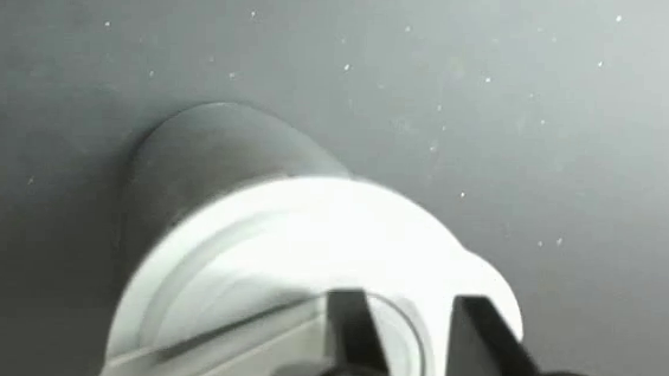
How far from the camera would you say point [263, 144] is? 26.9 centimetres
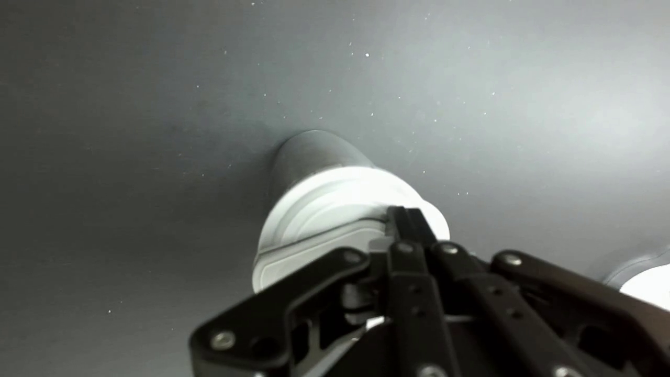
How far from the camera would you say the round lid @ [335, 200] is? 17.1 centimetres
